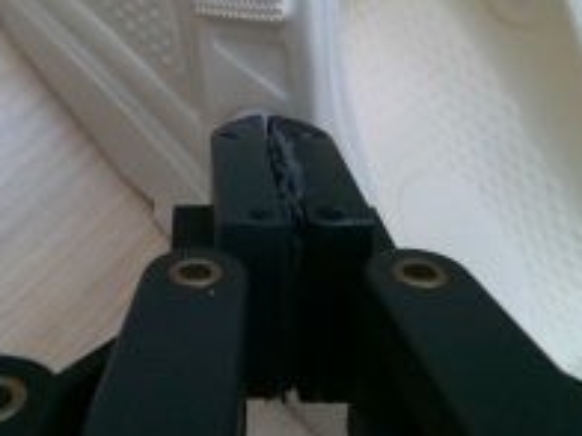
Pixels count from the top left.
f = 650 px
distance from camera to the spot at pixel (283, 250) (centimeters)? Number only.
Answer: 8.1
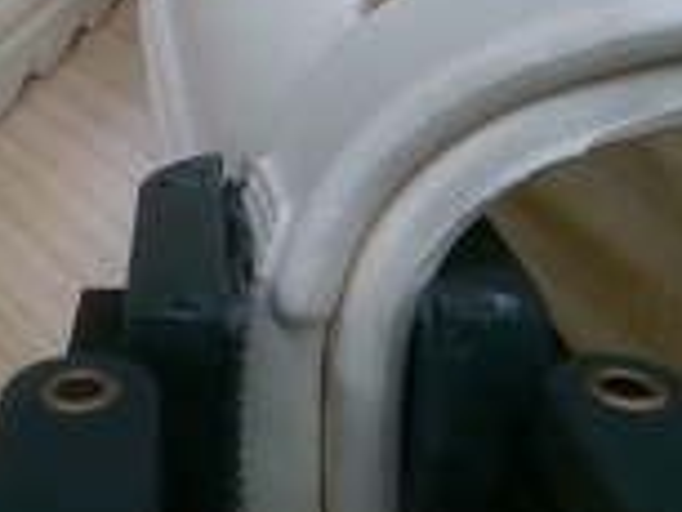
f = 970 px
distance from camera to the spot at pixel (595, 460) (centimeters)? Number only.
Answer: 6.8
